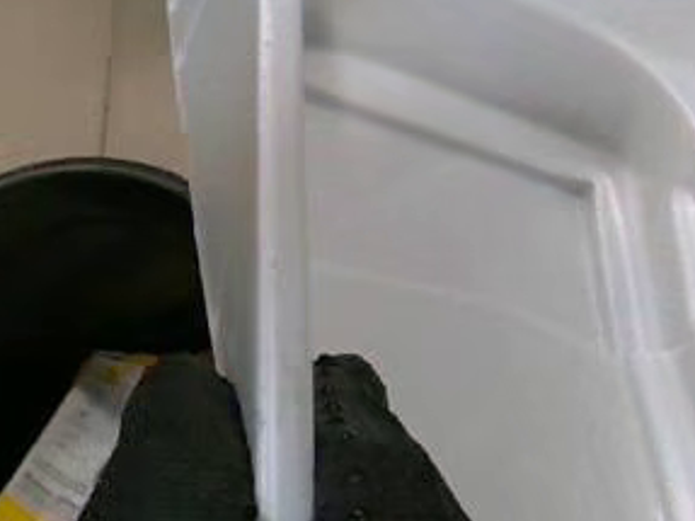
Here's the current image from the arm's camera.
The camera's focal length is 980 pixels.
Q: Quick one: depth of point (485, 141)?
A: 198 mm
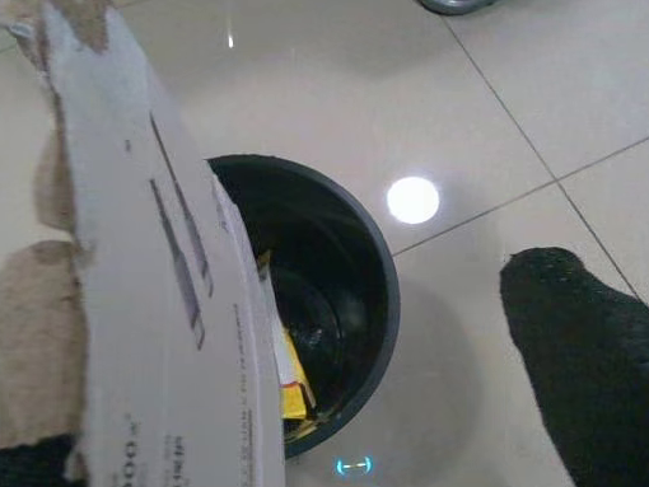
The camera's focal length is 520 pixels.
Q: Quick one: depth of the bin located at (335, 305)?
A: 634 mm
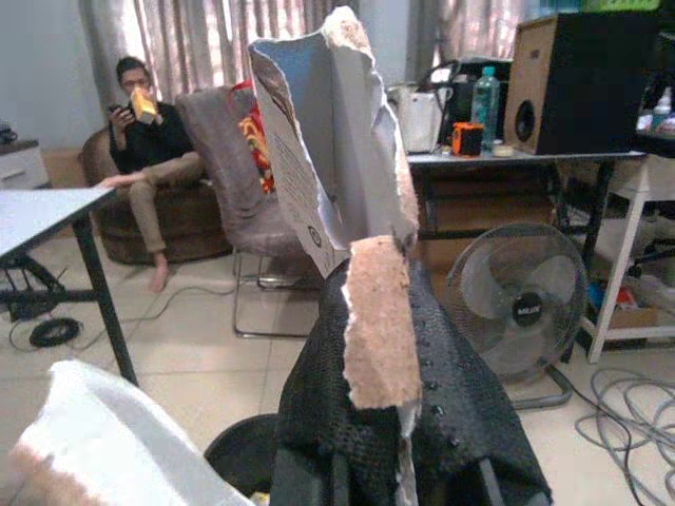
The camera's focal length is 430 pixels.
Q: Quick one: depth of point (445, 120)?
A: 1214 mm
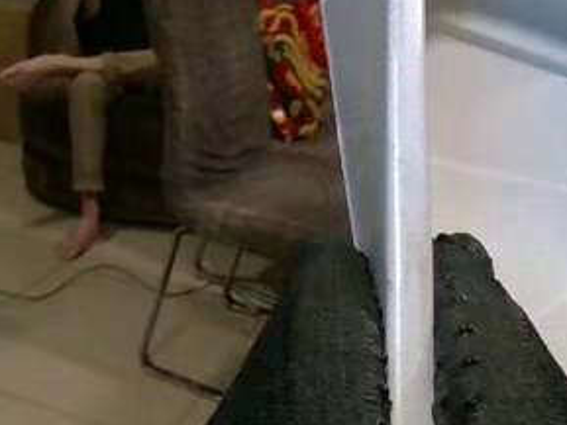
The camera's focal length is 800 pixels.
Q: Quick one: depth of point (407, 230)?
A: 78 mm
